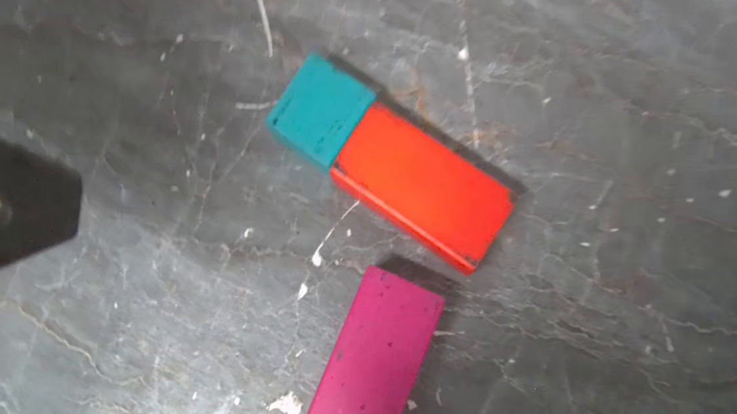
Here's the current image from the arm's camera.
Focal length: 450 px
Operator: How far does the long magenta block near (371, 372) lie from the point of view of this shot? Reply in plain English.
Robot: In this image, the depth of the long magenta block near (371, 372) is roughly 14.7 centimeters.
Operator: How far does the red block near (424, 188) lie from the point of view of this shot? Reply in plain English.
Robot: In this image, the depth of the red block near (424, 188) is roughly 15.3 centimeters.
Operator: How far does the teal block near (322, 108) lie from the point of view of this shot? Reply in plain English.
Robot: In this image, the depth of the teal block near (322, 108) is roughly 15.9 centimeters.
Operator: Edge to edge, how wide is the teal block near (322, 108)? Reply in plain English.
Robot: The span of the teal block near (322, 108) from edge to edge is 2.8 centimeters.
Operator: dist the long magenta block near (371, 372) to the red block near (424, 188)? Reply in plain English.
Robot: The distance of the long magenta block near (371, 372) from the red block near (424, 188) is about 6.1 centimeters.
